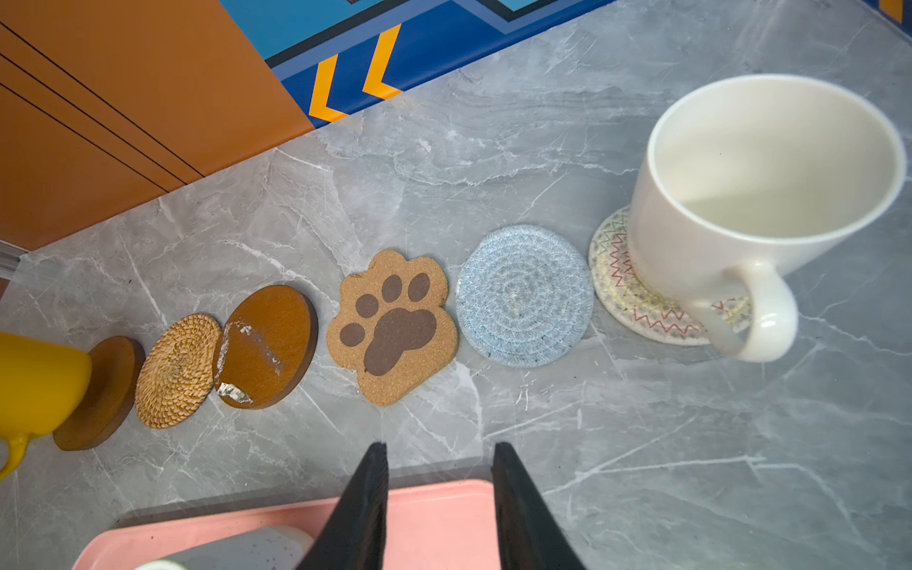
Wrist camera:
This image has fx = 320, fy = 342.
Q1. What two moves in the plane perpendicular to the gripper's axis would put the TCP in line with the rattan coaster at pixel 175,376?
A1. left: 26.9cm / down: 14.3cm

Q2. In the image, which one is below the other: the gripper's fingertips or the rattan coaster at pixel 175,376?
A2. the gripper's fingertips

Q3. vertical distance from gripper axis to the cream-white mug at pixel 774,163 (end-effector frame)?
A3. up: 6.3cm

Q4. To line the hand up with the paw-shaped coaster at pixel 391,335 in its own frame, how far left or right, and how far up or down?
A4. left: 4.2cm / down: 7.4cm

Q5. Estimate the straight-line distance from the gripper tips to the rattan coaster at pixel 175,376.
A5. around 35.7cm

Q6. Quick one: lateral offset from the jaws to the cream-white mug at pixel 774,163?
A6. right: 16.9cm

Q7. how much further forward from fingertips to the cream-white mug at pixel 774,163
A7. around 10.5cm

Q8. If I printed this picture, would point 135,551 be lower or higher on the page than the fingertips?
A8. lower

